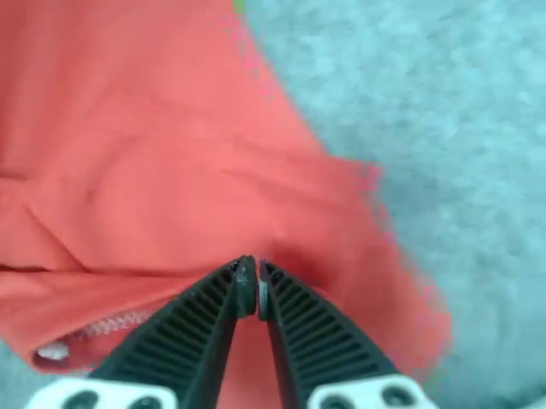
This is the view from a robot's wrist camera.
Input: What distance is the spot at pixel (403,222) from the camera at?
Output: About 7.3 in
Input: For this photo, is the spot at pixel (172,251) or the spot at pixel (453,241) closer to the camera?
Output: The spot at pixel (172,251)
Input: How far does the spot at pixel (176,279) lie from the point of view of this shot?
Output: About 5.9 in
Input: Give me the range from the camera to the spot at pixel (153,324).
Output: About 3.6 in
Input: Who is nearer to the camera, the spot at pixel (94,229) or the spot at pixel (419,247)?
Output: The spot at pixel (94,229)
